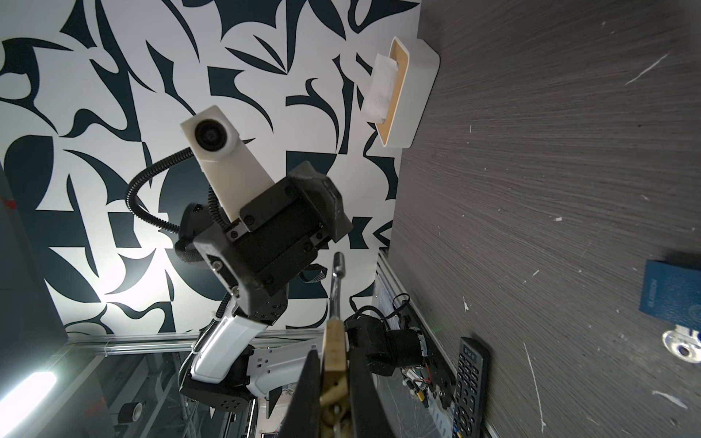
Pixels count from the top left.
Say how much deeper pixel (284, 114) sits than pixel (571, 252). In millimetres, please. Answer in JSON. Answer: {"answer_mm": 386}
Camera distance of pixel (484, 310) in millimetres? Answer in JSON. Answer: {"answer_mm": 329}
Need depth of pixel (590, 232) from the camera. In millimetres, please. Answer in JSON. Answer: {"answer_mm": 209}
Of pixel (434, 139) and pixel (592, 245), which lies nearer to the camera? Answer in JSON. Answer: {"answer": "pixel (592, 245)"}
